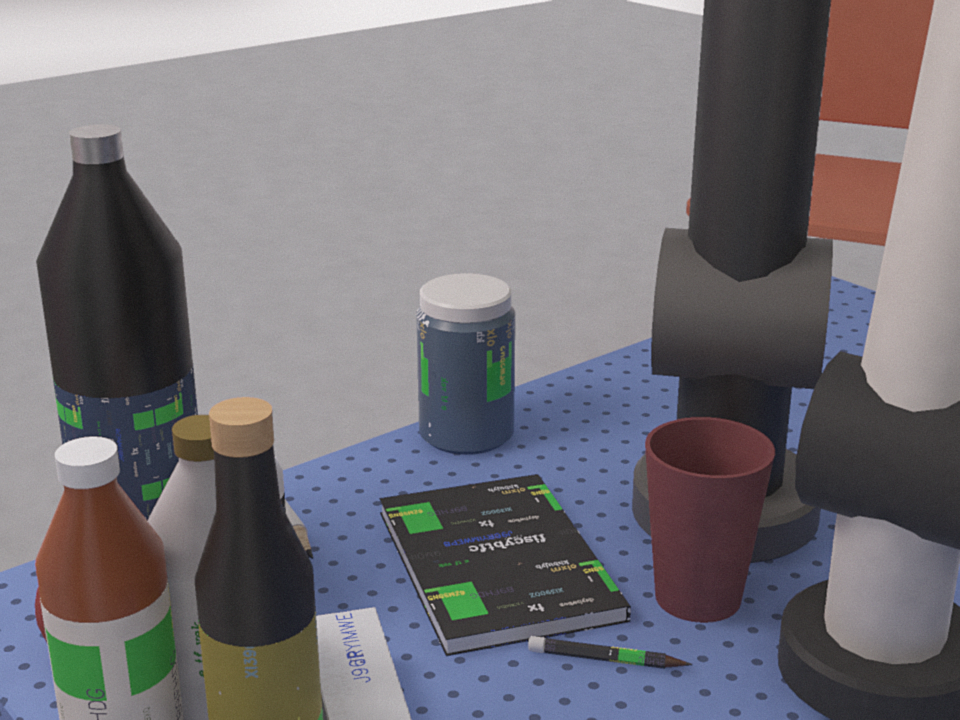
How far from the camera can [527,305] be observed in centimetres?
321.3

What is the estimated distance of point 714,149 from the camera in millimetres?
887

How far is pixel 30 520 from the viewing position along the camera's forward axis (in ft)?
7.693

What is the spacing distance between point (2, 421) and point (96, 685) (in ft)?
6.885

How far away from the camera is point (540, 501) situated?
1.014m

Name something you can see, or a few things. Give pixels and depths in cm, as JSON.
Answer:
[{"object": "jar", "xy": [466, 363], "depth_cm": 106.7}, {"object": "bottle", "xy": [117, 317], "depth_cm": 82.9}]

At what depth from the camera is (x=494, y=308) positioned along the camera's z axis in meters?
1.060

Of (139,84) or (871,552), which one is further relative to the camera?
(139,84)

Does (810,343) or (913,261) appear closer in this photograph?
(913,261)

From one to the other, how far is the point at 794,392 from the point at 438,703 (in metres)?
0.519

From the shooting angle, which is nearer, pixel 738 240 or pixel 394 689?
pixel 394 689

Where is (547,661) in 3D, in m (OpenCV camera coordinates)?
(0.042, 0.188, 0.862)

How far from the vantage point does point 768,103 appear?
0.862 metres

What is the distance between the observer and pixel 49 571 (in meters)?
0.694

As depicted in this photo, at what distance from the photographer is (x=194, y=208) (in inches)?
152.19

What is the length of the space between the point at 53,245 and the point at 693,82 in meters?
4.628

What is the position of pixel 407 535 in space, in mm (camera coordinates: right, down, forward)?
(-51, 123, 972)

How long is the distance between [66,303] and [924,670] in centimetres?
54.7
